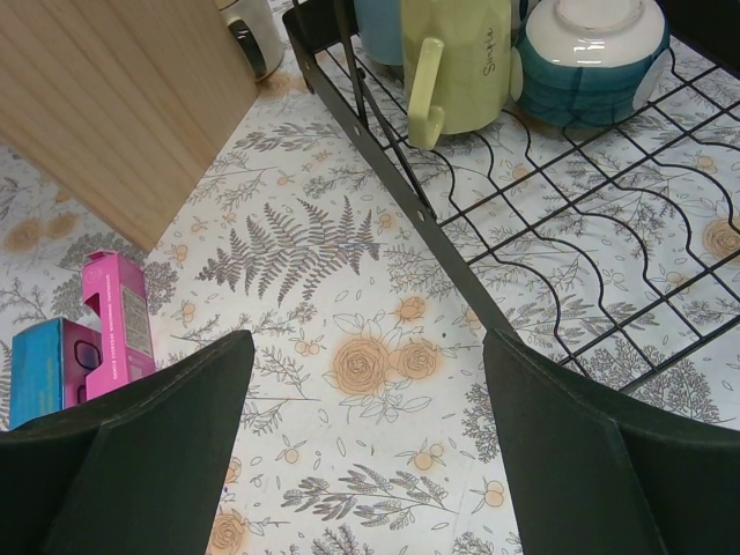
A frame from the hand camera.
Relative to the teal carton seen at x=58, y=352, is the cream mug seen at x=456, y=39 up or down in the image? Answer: up
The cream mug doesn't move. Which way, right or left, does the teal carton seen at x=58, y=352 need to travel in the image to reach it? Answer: right
